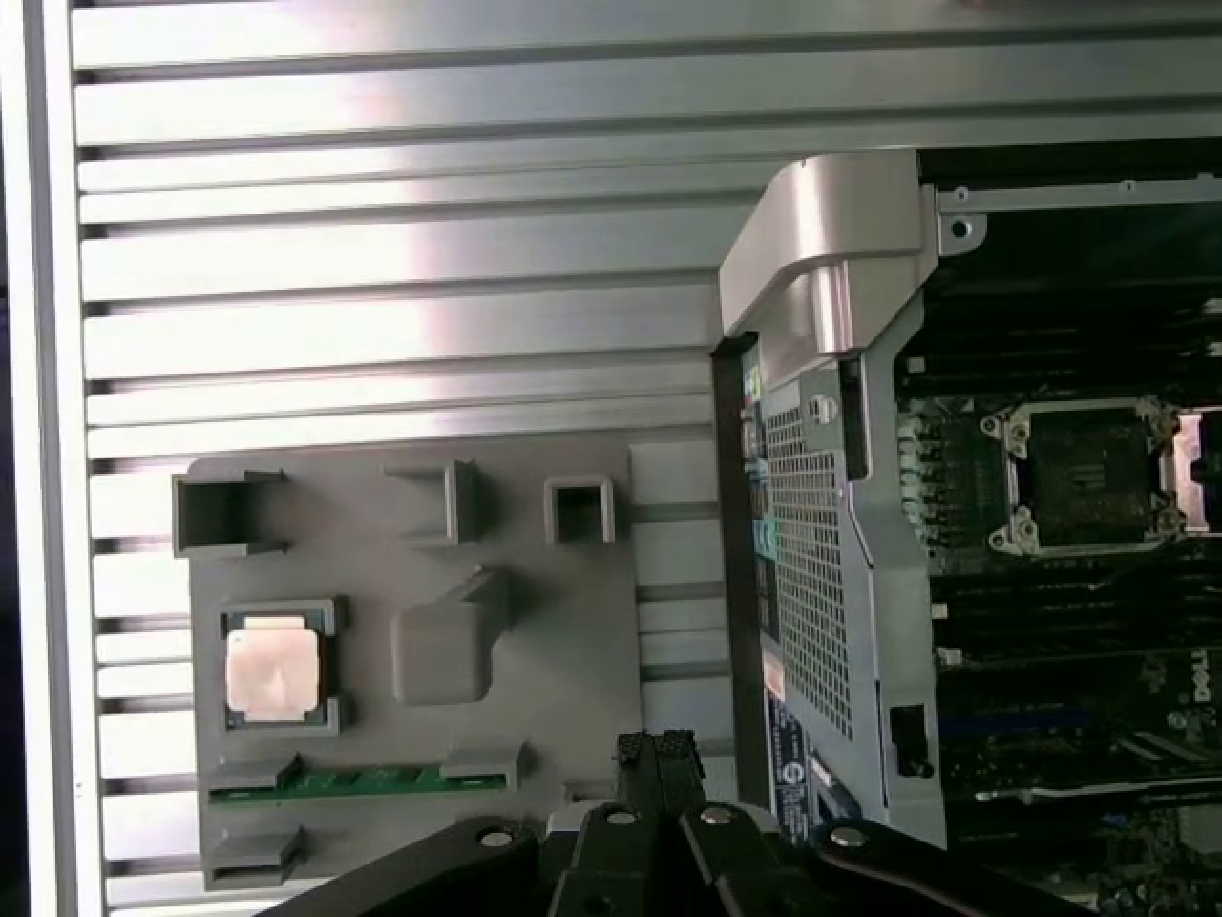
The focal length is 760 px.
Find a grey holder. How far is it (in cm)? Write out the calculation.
Position in the image: (443, 640)
Edge pixels: (391, 641), (498, 636)
Apparent size = √((498 − 391)² + (641 − 636)²) = 107 px
Actual size ≈ 3.3 cm
Distance from the camera = focal length × actual size ÷ apparent size = 760 × 3.3 ÷ 107 = 23.4 cm
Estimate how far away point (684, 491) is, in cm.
38.2
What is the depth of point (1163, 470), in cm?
36.1
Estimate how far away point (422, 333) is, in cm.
38.2
